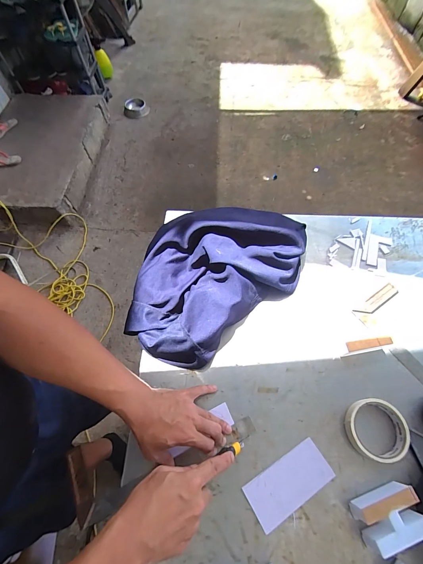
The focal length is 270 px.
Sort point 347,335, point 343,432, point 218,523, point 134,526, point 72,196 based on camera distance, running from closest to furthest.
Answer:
point 134,526 → point 218,523 → point 343,432 → point 347,335 → point 72,196

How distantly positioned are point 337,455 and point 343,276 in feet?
1.11

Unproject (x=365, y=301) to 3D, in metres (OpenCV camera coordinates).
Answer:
(0.315, 0.039, 0.559)

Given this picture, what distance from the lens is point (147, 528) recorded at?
11.40 inches

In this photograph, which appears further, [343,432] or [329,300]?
[329,300]

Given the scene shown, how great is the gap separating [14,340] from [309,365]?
46.1 cm

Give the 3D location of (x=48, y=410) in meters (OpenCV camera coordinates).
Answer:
(-0.300, 0.237, 0.503)

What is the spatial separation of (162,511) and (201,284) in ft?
1.18

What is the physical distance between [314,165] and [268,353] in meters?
1.69

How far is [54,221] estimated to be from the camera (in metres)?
1.69

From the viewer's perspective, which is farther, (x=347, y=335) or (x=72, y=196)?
(x=72, y=196)

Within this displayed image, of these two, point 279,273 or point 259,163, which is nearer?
point 279,273

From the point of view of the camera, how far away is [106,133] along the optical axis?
7.086 feet

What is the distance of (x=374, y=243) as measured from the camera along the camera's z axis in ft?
2.05

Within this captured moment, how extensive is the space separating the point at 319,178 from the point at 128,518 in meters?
1.89

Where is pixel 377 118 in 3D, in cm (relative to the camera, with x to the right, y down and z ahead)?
(121.9, -120.1, 200.7)

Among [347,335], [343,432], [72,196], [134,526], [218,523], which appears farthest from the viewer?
[72,196]

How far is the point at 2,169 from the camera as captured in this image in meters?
1.77

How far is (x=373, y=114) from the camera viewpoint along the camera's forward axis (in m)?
2.03

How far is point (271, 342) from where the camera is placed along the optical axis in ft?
1.77

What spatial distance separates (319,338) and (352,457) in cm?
19.7

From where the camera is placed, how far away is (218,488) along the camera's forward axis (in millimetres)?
430

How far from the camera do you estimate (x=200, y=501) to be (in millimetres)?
324
